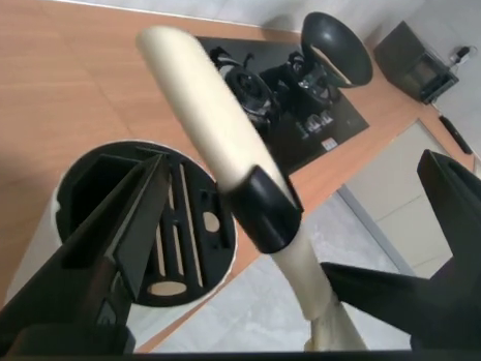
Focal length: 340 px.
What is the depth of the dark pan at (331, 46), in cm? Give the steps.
Physical size ≈ 27.0 cm
Edge pixels: (304, 21), (368, 81)
Size in the image = √((368 - 304)² + (81 - 21)²) = 88 px
Depth = focal length · physical size / size in the image = 340 · 27.0 / 88 = 104.3 cm
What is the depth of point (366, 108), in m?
1.268
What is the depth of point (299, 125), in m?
0.878
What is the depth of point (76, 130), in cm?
47.9
